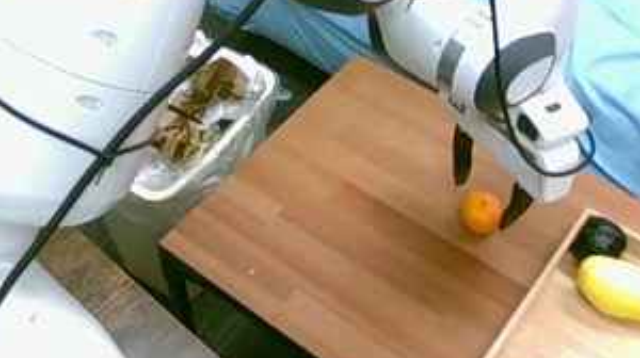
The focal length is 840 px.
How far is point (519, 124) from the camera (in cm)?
89.1
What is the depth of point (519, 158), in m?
0.933
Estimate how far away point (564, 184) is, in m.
0.910
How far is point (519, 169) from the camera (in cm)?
93.8
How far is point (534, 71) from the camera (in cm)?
80.6
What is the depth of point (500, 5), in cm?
80.7
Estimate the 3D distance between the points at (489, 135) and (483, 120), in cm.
1.9
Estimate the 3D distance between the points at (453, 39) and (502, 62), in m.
0.052
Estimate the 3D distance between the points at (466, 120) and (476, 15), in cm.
22.9
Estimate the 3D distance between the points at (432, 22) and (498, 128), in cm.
20.1
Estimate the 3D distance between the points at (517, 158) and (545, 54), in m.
0.173
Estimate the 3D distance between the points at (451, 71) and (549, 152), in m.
0.164
